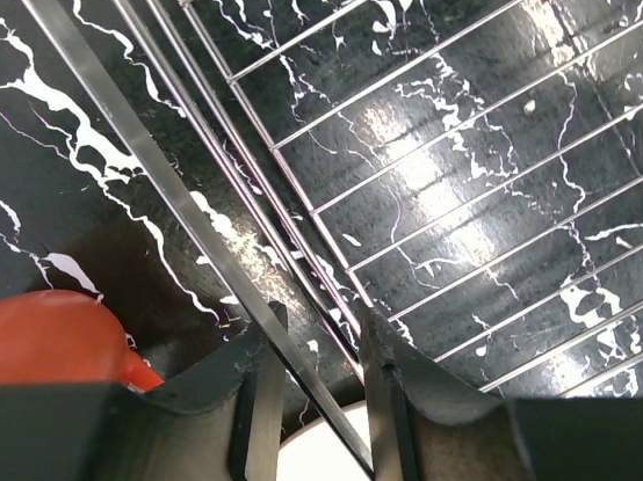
what depth is the spot at (309,137) at
(1) 205 mm
(2) 363 mm
(3) 115 mm
1
what depth is the spot at (489,263) at
(1) 226 mm
(2) 464 mm
1
what depth is the spot at (491,173) at
(1) 431 mm
(2) 1753 mm
(3) 213 mm
(4) 869 mm
3
what depth is the spot at (265,145) at
(1) 205 mm
(2) 112 mm
(3) 373 mm
(4) 680 mm
1
what depth is the spot at (426,334) at
(1) 235 mm
(2) 136 mm
(3) 78 mm
1
what depth is the spot at (515,299) at
(1) 117 mm
(2) 232 mm
(3) 59 mm
2
What distance separates the spot at (186,37) from the camera?
(1) 191 mm
(2) 136 mm
(3) 269 mm
(4) 97 mm
1
Could you tell me how far apart the spot at (186,37) and the spot at (309,137) really are?
(1) 116 mm
(2) 37 mm
(3) 65 mm
3
